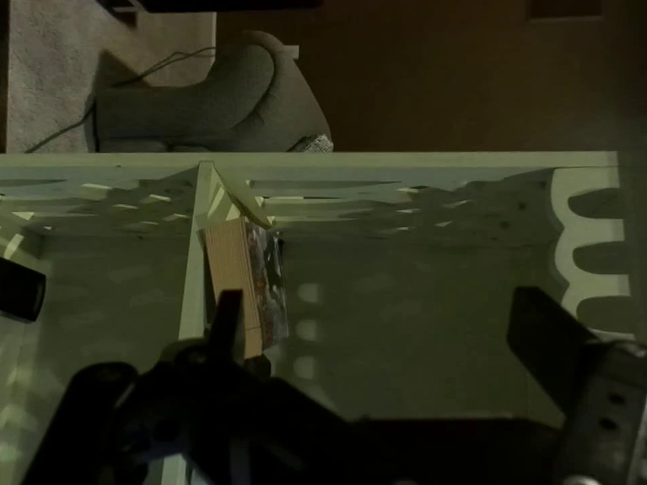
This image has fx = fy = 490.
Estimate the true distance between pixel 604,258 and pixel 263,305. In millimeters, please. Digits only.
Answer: 248
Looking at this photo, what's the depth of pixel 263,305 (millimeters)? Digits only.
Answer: 389
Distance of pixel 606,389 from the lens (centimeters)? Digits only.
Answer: 9.9
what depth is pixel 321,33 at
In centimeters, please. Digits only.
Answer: 262.5
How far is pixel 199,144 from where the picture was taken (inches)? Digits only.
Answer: 60.2
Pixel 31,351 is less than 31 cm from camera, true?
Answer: nope
